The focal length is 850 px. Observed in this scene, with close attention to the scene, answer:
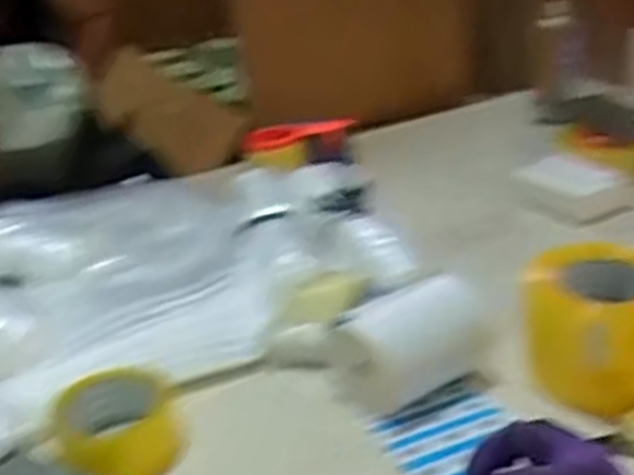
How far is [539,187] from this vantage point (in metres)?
1.015

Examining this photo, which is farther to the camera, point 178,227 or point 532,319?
point 178,227

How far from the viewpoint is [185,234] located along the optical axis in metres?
0.960

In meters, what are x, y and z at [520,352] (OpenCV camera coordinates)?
(0.176, 0.099, 0.736)

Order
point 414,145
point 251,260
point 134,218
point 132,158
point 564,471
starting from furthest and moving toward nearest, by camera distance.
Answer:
point 132,158 → point 414,145 → point 134,218 → point 251,260 → point 564,471

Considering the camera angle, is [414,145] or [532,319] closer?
[532,319]

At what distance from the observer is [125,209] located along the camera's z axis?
3.376ft

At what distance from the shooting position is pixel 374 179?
116.4 centimetres

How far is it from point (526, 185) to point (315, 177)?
0.259 metres

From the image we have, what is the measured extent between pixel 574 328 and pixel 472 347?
97 millimetres

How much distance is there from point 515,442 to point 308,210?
50.1 centimetres

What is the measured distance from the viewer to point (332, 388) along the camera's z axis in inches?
28.24

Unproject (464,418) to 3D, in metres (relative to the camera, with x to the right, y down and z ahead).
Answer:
(0.120, 0.148, 0.697)

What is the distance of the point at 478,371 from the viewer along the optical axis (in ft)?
2.423

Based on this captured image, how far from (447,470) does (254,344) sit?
0.222 m

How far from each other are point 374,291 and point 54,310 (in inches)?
12.47

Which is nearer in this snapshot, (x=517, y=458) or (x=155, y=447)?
(x=517, y=458)

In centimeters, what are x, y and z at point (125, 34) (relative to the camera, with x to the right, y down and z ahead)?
(-36.3, -38.4, 159.0)

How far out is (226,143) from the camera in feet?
4.966

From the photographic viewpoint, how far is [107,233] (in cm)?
97.0

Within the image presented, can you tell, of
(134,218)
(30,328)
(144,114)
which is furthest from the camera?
(144,114)

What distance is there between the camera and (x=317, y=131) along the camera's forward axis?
114.1 cm

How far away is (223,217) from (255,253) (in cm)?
10.6
